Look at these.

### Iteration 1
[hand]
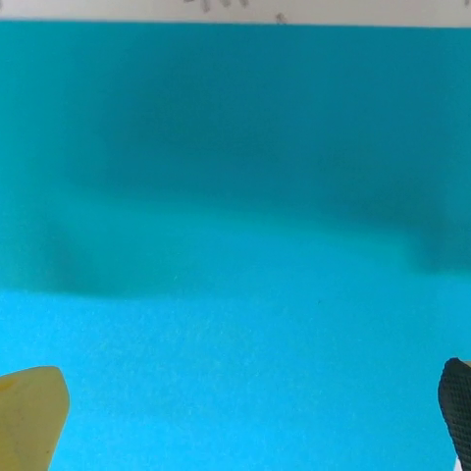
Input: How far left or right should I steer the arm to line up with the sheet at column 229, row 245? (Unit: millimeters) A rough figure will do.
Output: left: 7

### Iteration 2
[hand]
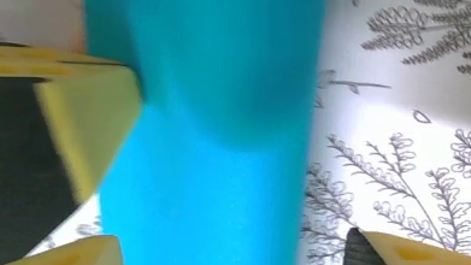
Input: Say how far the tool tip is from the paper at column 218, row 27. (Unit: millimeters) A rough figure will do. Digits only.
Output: 58

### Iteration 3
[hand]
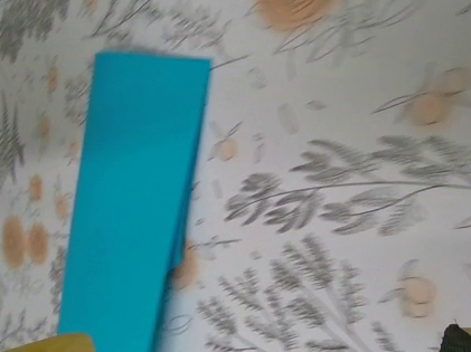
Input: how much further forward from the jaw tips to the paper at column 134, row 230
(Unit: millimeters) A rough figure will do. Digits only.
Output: 128

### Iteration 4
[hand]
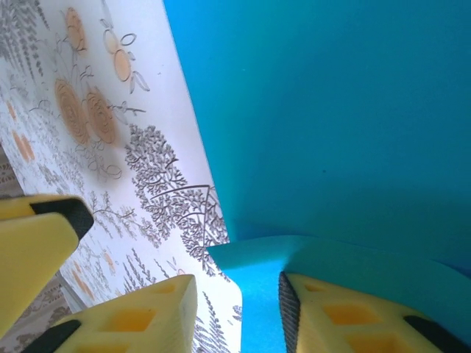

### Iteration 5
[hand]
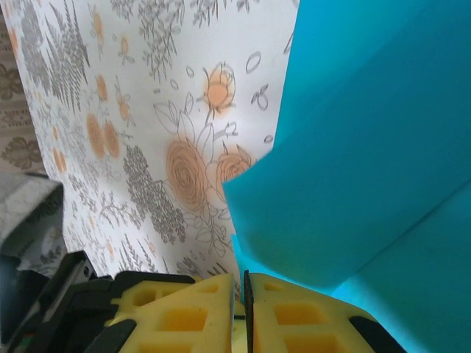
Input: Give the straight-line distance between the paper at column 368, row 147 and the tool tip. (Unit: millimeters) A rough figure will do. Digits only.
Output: 57

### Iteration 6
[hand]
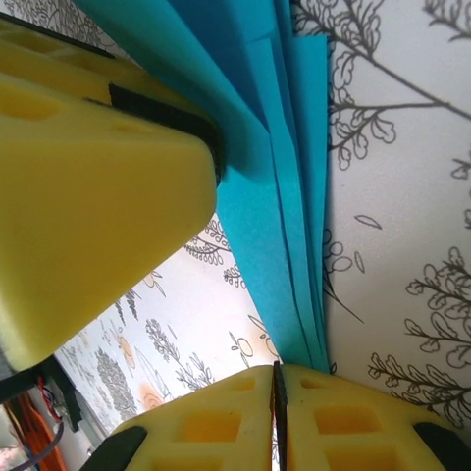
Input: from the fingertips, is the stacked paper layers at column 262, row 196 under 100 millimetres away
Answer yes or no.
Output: Yes.
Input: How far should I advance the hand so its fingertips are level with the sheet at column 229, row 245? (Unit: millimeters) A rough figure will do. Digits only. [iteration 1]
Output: 31
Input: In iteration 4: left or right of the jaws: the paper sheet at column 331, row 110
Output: right
